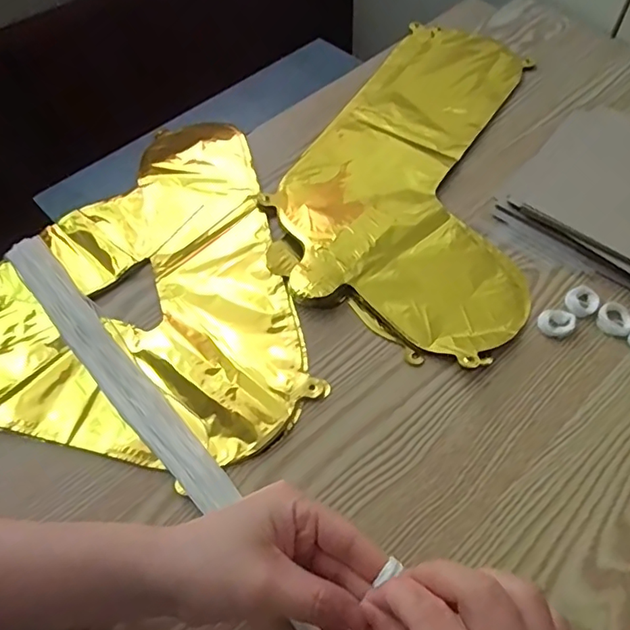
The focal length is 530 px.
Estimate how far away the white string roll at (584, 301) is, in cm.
41.5
